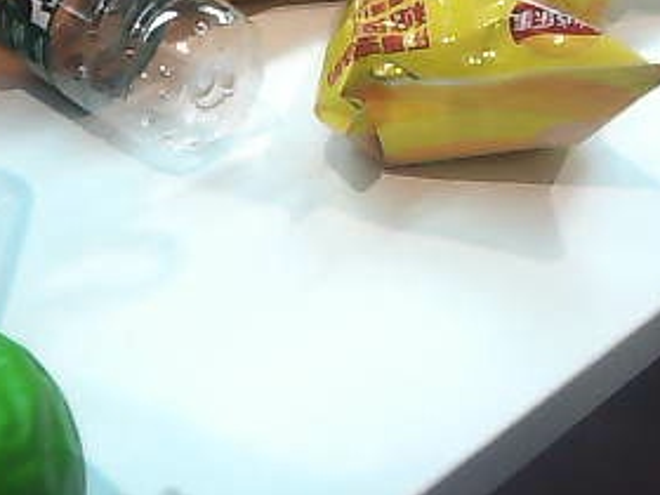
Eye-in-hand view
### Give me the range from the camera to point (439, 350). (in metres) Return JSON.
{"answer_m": 0.341}

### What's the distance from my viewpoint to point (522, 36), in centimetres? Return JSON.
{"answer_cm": 37.4}

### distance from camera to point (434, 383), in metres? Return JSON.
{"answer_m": 0.329}

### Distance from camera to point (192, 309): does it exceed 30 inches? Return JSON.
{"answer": false}

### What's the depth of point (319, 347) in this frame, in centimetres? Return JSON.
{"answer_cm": 33.8}

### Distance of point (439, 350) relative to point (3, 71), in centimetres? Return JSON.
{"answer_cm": 23.3}

